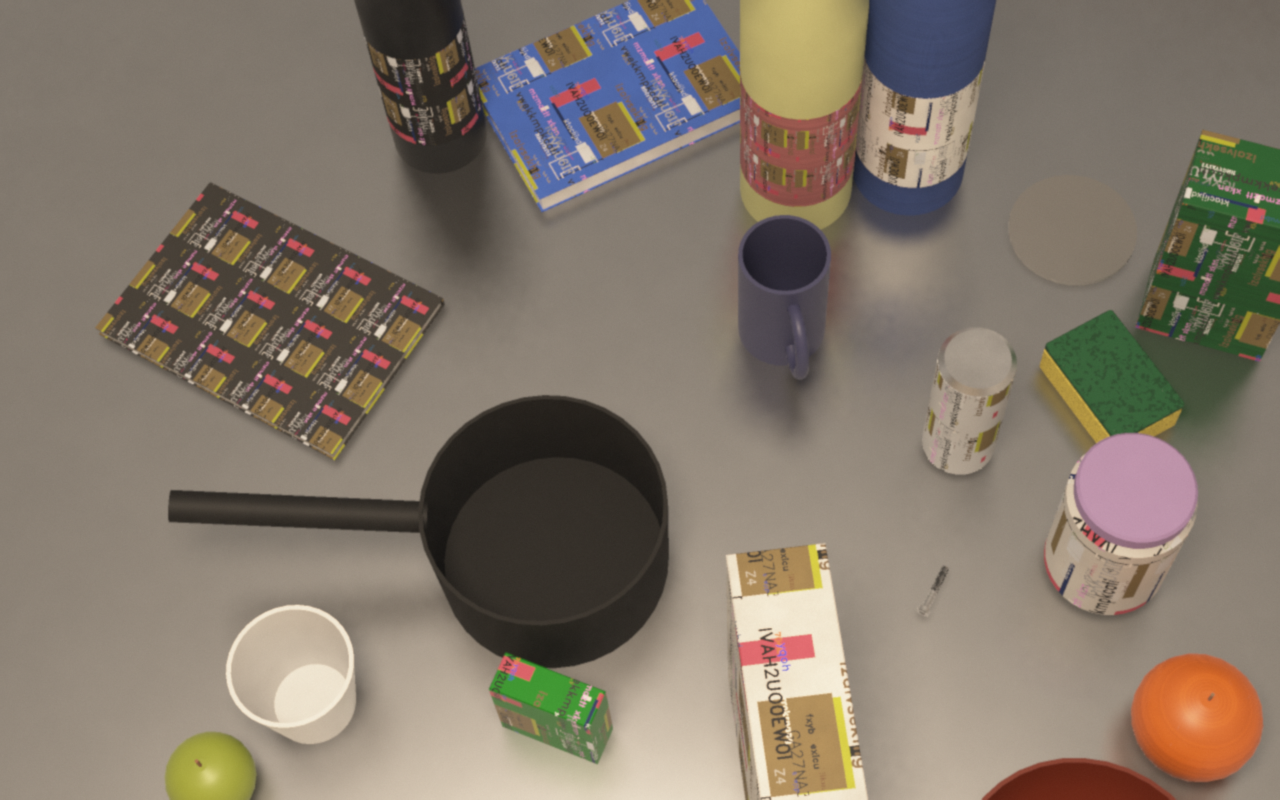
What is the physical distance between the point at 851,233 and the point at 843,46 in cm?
22.9

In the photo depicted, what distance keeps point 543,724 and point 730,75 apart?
564mm

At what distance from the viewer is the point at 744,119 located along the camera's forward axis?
1.413m

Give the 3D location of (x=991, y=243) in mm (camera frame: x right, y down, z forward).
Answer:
(272, -121, 1490)

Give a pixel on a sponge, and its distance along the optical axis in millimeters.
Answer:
(1110,380), 1394 millimeters

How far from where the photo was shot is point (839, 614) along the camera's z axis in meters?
1.360

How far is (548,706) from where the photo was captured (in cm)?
125.1

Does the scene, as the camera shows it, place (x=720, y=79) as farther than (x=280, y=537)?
Yes

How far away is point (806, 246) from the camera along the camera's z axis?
4.615 feet

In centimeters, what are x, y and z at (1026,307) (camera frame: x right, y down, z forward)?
(29.4, -7.0, 146.3)

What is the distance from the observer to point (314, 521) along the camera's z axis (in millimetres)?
1298

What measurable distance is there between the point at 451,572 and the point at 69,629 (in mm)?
277

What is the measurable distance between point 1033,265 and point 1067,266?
2.6cm

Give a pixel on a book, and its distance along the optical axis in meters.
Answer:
[271, 319], 1.477 meters

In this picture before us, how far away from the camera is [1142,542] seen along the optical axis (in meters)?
1.235

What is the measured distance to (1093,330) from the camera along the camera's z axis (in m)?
1.413

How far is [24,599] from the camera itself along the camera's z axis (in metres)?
1.393

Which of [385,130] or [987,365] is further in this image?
[385,130]

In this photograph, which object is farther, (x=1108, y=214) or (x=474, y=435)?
(x=1108, y=214)
